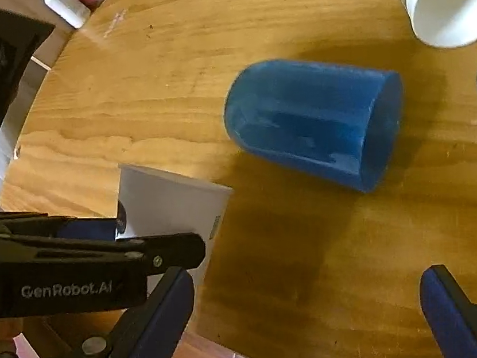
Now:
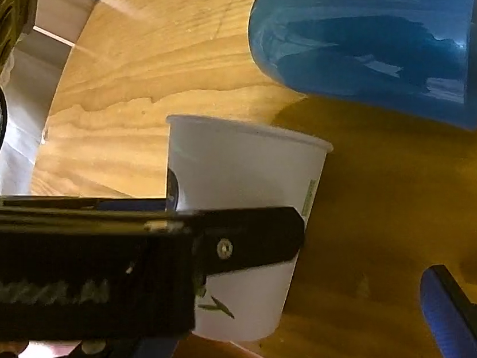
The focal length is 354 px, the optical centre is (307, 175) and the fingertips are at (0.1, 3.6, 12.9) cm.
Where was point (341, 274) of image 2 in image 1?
[279, 285]
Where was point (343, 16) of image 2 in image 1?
[290, 112]
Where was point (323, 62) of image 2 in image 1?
[273, 138]
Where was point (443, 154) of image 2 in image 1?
[350, 205]
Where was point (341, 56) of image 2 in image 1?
[286, 136]
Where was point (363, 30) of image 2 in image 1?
[302, 122]
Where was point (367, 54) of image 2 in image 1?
[303, 138]
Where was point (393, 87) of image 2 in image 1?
[317, 160]
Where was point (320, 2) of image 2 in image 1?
[277, 97]
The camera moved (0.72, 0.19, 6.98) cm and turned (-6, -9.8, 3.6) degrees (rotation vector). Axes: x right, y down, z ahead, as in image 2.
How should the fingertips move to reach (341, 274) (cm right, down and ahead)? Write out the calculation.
In image 1: (279, 285)
Lens distortion: too large to triangulate
Depth ≈ 15.2 cm
Right of the camera ≈ 1.5 cm
Down from the camera ≈ 4.4 cm
From the fingertips = (right, down, depth) − fingertips = (1.5, 4.4, 15.2) − (0.1, 3.6, 12.9) = (1.4, 0.8, 2.3) cm
Between the fingers? no
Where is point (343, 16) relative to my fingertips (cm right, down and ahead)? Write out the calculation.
In image 1: (290, 112)
Lens distortion: too large to triangulate
Depth ≈ 11.5 cm
Right of the camera ≈ 1.2 cm
Down from the camera ≈ -5.6 cm
From the fingertips = (right, down, depth) − fingertips = (1.2, -5.6, 11.5) − (0.1, 3.6, 12.9) = (1.1, -9.2, -1.4) cm
Between the fingers? no
